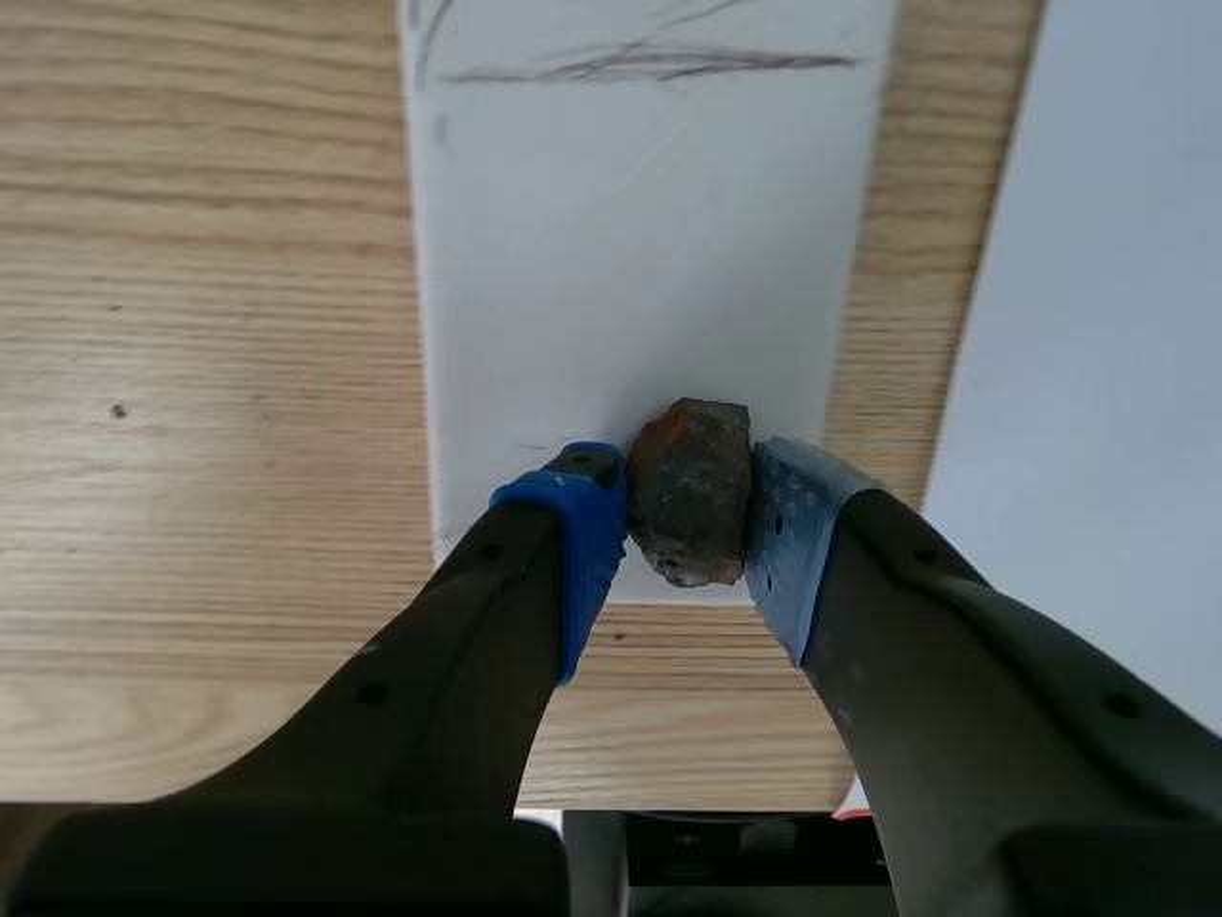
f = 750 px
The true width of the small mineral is 0.020 metres.
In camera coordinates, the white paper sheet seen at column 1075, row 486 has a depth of 0.133 metres.
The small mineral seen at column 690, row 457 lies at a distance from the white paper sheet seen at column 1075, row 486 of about 0.071 metres.
